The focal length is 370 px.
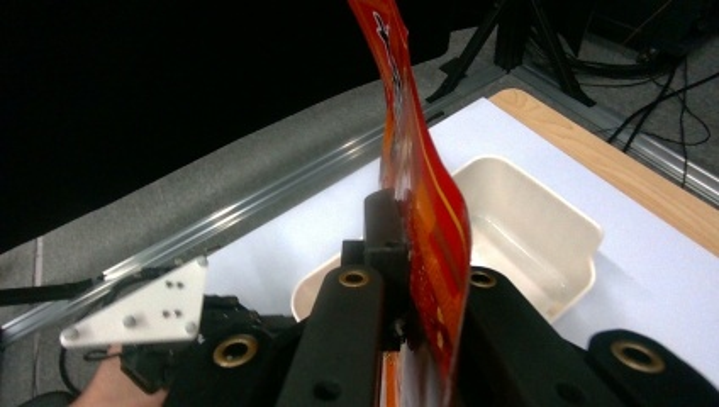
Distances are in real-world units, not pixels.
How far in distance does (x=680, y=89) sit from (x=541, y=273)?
1.382m

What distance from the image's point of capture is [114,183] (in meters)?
1.156

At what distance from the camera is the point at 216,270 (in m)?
0.434

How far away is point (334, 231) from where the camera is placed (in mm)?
437

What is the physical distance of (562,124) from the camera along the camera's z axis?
1.628ft

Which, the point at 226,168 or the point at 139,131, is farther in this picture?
the point at 226,168

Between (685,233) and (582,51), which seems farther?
(582,51)

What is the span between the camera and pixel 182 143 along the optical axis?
3.858ft

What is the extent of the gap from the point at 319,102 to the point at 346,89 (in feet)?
0.563

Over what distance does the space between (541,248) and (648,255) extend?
10.7 centimetres

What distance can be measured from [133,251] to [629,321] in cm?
139.9

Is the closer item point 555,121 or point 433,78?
point 555,121

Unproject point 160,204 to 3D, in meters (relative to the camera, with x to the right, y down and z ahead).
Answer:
(-0.745, 0.005, 1.378)

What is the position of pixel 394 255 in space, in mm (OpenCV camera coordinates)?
(8, 12, 83)

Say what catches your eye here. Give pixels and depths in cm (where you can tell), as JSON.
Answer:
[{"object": "tray", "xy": [543, 224], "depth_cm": 33.5}, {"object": "bag", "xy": [406, 119]}]

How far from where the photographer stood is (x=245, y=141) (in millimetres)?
1478

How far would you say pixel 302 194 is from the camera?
4.360 ft

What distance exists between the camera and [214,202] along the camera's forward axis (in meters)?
1.342
